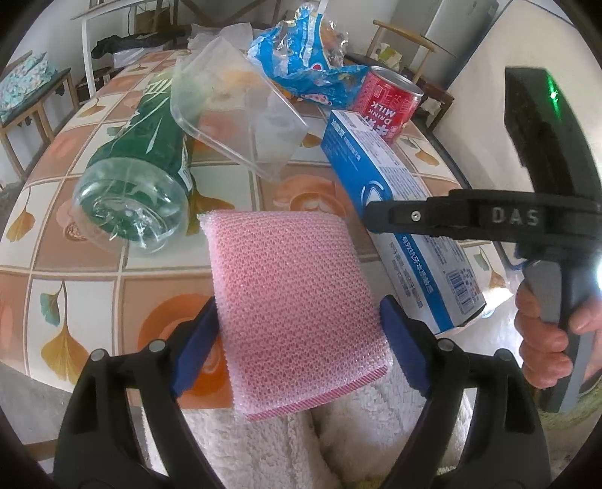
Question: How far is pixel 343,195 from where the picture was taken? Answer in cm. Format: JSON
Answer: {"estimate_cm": 19.6}

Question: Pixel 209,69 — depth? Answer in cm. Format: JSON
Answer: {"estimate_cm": 11.1}

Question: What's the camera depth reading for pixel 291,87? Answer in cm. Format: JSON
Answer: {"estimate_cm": 23.9}

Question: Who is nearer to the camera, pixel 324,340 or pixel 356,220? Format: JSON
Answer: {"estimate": "pixel 324,340"}

